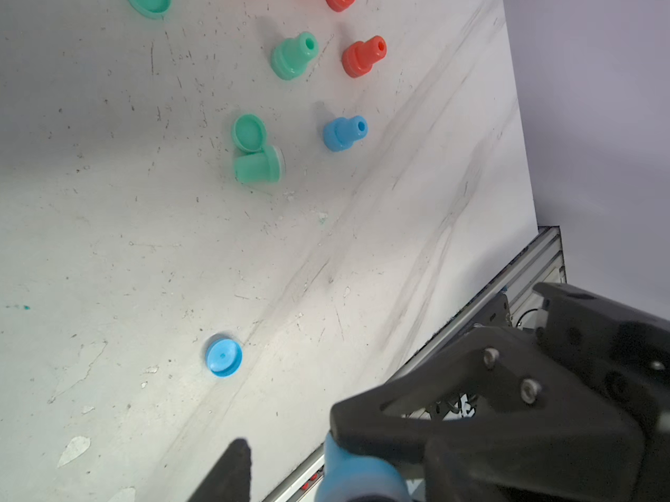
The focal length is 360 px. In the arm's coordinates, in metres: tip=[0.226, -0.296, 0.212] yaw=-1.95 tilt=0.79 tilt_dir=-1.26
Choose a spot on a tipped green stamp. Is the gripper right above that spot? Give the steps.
Tipped green stamp: pixel (258, 168)
Spot straight below the gripper: (343, 459)
Offset right in the picture ≈ 0.055 m, after correcting for the viewing angle (in raw pixels, the point is left of the landing spot)
Offset up in the picture ≈ 0.112 m
Picture right, in the arm's axes = (cos(yaw), sin(yaw)) = (cos(-1.95), sin(-1.95)) = (-0.370, -0.929)
Picture up, in the arm's axes = (-sin(yaw), cos(yaw)) = (0.929, -0.370)
Move = offset right × picture right + offset up × picture up = 0.055 × (-0.370, -0.929) + 0.112 × (0.929, -0.370) = (0.084, -0.093) m
Goal = tip + move = (0.226, -0.296) + (0.084, -0.093) = (0.310, -0.389) m
Distance to move = √(0.084² + (-0.093)²) = 0.125 m
Lined up (within 0.02 m)? 0.125 ≥ 0.02, so no
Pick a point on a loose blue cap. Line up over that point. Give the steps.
Loose blue cap: pixel (223, 356)
Spot straight below the gripper: (343, 459)
Offset right in the picture ≈ 0.036 m, after correcting for the viewing angle (in raw pixels, the point is left of the landing spot)
Offset up in the picture ≈ -0.020 m, after correcting for the viewing angle (in raw pixels, the point is above the landing spot)
Picture right, in the arm's axes = (cos(yaw), sin(yaw)) = (cos(-1.95), sin(-1.95)) = (-0.370, -0.929)
Picture up, in the arm's axes = (-sin(yaw), cos(yaw)) = (0.929, -0.370)
Move = offset right × picture right + offset up × picture up = 0.036 × (-0.370, -0.929) + (-0.020) × (0.929, -0.370) = (-0.032, -0.026) m
Goal = tip + move = (0.226, -0.296) + (-0.032, -0.026) = (0.194, -0.322) m
Distance to move = √((-0.032)² + (-0.026)²) = 0.041 m
Lined up already (within 0.02 m)? 0.041 ≥ 0.02, so no
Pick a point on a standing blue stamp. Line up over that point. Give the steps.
Standing blue stamp: pixel (344, 133)
Spot straight below the gripper: (343, 459)
Offset right in the picture ≈ 0.132 m
Offset up in the picture ≈ 0.150 m
Picture right, in the arm's axes = (cos(yaw), sin(yaw)) = (cos(-1.95), sin(-1.95)) = (-0.370, -0.929)
Picture up, in the arm's axes = (-sin(yaw), cos(yaw)) = (0.929, -0.370)
Move = offset right × picture right + offset up × picture up = 0.132 × (-0.370, -0.929) + 0.150 × (0.929, -0.370) = (0.091, -0.178) m
Goal = tip + move = (0.226, -0.296) + (0.091, -0.178) = (0.317, -0.474) m
Distance to move = √(0.091² + (-0.178)²) = 0.200 m
Lined up already (within 0.02 m)? 0.200 ≥ 0.02, so no
